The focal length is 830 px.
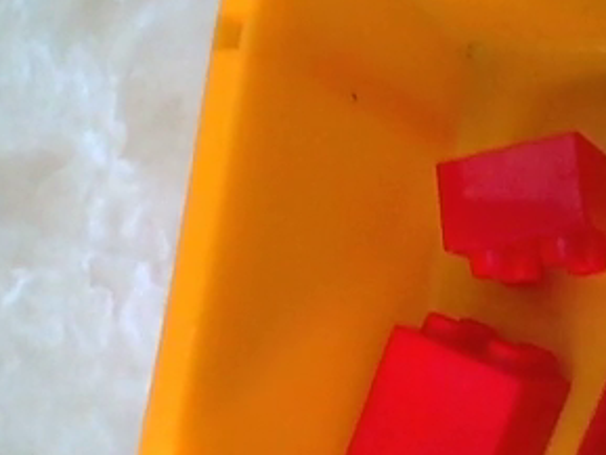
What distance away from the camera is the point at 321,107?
0.17 m

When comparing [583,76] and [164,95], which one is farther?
[164,95]

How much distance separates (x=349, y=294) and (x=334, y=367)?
0.053ft

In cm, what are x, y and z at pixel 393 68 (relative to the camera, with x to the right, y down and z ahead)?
(2.0, -3.4, 18.1)

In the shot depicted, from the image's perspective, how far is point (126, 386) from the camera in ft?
0.89

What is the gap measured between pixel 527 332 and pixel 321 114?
7.1 centimetres

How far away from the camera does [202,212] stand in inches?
5.95

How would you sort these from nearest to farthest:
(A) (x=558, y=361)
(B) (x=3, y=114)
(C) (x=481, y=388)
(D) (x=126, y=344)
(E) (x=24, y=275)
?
(C) (x=481, y=388), (A) (x=558, y=361), (D) (x=126, y=344), (E) (x=24, y=275), (B) (x=3, y=114)

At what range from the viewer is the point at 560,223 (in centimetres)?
15.6

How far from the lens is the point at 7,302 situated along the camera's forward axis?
12.47 inches

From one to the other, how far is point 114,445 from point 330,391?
0.12 m

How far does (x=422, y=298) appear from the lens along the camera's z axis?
202 mm

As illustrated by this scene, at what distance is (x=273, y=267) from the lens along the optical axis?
0.16 metres

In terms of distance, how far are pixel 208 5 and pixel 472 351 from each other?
0.16m

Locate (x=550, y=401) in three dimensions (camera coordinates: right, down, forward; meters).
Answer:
(0.053, 0.038, 0.171)

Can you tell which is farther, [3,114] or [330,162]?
[3,114]

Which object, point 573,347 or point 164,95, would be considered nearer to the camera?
point 573,347

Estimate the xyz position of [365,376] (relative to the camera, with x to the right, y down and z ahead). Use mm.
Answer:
(14, 34, 187)

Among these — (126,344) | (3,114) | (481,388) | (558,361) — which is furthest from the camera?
(3,114)

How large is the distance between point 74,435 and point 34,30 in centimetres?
15.1

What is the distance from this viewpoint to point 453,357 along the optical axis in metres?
0.16

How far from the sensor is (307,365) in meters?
0.17

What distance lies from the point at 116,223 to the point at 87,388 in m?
0.06
